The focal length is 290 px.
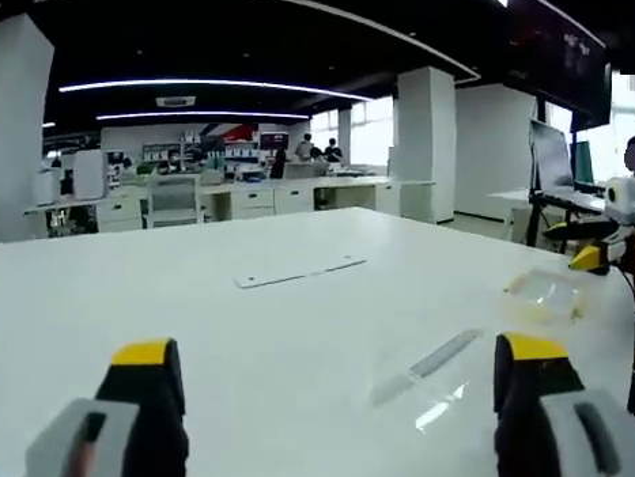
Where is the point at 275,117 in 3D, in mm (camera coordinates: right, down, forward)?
(-973, -2675, 5947)

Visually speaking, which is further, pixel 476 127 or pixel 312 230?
pixel 476 127

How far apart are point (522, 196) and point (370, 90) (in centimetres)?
428.2

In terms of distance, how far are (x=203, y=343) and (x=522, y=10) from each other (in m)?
1.126

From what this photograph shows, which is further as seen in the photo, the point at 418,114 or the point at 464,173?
the point at 464,173

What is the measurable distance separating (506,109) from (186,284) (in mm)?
5188

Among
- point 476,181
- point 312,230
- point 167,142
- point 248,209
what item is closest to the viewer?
point 312,230

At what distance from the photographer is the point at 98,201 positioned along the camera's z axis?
1770 mm

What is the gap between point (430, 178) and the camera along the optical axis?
13.334ft

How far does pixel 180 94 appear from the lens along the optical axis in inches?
199.32

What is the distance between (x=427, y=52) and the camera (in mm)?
3332

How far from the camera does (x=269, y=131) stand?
5918mm

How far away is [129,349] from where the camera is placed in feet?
0.278

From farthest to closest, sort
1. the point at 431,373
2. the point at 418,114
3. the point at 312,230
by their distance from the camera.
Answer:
the point at 418,114, the point at 312,230, the point at 431,373

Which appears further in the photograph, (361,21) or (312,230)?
(361,21)

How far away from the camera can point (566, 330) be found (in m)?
0.283

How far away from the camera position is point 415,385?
260 mm

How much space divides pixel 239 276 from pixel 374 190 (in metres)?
2.755

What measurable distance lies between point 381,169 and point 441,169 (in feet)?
5.385

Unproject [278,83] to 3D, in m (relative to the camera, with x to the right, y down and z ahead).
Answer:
(-0.771, -2.836, 4.709)

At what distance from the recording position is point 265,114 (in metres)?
5.903

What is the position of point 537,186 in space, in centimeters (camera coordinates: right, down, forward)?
(70.3, -14.7, 70.7)

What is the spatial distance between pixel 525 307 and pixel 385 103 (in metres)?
5.752
